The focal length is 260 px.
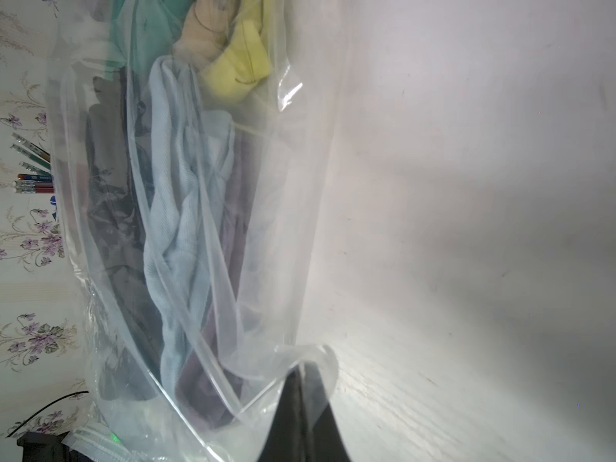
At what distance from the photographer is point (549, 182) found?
0.331 ft

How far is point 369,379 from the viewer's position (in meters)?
0.14

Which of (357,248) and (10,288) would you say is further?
(10,288)

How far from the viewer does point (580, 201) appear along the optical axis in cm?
9.5

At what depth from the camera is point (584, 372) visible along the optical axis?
0.09 meters

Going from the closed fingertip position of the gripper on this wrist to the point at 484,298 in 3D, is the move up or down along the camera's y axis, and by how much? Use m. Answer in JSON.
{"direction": "up", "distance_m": 0.024}

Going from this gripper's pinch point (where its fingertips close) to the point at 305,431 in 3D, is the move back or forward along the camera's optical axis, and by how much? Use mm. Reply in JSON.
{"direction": "back", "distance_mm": 26}

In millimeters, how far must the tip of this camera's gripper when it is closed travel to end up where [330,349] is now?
69

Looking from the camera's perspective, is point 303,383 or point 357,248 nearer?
point 303,383

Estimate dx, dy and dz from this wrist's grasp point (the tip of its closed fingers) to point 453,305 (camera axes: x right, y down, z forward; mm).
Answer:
(68, -19, 24)

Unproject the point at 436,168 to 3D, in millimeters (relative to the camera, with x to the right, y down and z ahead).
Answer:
(61, -28, 127)

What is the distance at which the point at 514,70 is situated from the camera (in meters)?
0.11

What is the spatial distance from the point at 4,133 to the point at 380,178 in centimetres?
66.2

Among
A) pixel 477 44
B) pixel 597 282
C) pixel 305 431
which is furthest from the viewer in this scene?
pixel 477 44

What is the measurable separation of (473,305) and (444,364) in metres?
0.03

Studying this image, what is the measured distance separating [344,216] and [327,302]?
0.167 feet

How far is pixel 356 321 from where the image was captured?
0.15 m

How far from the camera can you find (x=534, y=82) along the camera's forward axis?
0.11 meters

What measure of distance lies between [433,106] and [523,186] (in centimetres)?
5.3

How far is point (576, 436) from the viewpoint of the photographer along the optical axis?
92mm

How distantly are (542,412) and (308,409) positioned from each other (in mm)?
90

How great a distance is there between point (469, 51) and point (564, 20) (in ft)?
0.10

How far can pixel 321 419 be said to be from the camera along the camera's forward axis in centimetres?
6.8

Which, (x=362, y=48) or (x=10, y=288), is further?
(x=10, y=288)

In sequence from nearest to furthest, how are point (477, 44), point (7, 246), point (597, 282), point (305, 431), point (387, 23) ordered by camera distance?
point (305, 431) → point (597, 282) → point (477, 44) → point (387, 23) → point (7, 246)

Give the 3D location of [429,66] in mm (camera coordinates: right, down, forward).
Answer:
(61, -77, 132)

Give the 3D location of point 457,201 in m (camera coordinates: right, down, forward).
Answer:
(0.068, -0.013, 0.120)
